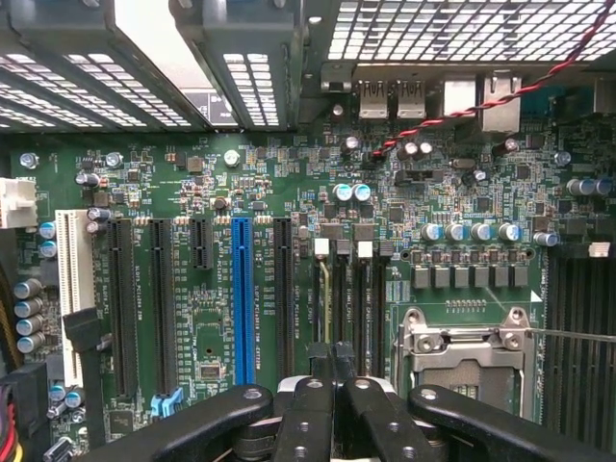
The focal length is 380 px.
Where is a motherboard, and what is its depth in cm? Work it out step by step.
Position in the image: (223, 252)
Edges: (19, 295), (548, 264)
Apparent size = √((548 − 19)² + (295 − 264)²) = 530 px
Physical size ≈ 27.4 cm
Depth = focal length × physical size ÷ apparent size = 380 × 27.4 ÷ 530 = 19.6 cm
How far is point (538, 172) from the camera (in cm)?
19.9
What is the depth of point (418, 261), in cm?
19.9
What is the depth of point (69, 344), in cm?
18.1
